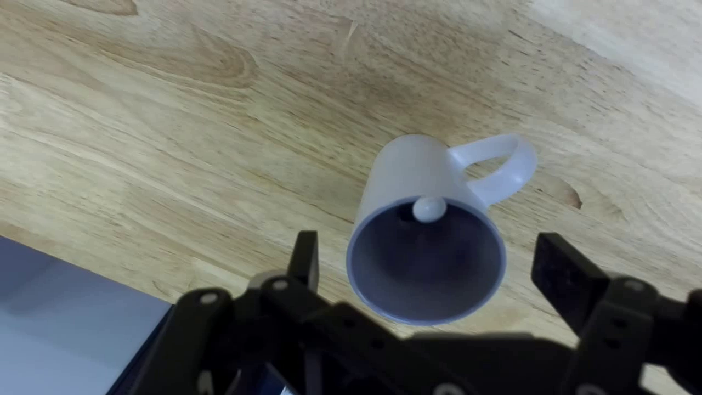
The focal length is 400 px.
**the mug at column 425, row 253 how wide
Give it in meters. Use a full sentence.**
The breadth of the mug at column 425, row 253 is about 0.078 meters.

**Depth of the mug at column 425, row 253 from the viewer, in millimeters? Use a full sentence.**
The mug at column 425, row 253 lies at roughly 274 millimeters from the camera.

